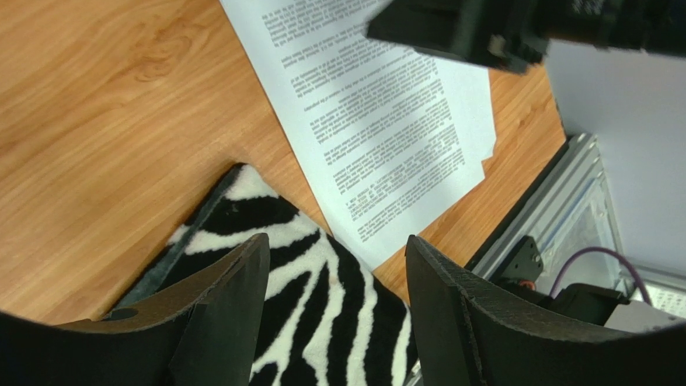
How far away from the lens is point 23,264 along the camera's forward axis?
231 millimetres

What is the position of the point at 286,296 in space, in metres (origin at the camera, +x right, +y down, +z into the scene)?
(-0.041, 0.076, 0.277)

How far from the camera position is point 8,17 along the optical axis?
0.213 m

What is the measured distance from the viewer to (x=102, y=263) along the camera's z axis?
254 millimetres

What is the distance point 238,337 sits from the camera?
102 mm

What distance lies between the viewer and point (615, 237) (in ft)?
2.233

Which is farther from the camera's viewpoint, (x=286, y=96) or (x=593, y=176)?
(x=593, y=176)

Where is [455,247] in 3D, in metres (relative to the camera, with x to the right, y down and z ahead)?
(0.133, 0.065, 0.450)

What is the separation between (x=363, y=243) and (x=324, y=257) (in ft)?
0.261

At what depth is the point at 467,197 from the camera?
450 mm

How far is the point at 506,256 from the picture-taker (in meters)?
0.504

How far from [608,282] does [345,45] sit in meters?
0.669

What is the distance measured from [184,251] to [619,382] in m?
0.264

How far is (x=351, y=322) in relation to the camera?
13.11 inches

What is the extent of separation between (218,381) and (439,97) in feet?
1.218

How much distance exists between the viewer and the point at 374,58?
35.2 cm

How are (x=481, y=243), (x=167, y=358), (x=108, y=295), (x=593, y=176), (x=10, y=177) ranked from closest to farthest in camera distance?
1. (x=167, y=358)
2. (x=10, y=177)
3. (x=108, y=295)
4. (x=481, y=243)
5. (x=593, y=176)

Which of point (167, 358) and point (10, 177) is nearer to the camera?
point (167, 358)

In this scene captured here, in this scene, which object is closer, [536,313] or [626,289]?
[536,313]

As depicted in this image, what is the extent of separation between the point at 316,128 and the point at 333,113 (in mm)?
21

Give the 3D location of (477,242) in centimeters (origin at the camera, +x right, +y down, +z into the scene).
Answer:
(16.8, 6.1, 47.3)

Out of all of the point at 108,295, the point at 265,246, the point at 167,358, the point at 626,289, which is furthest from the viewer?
the point at 626,289

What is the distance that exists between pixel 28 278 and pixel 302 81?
9.21 inches
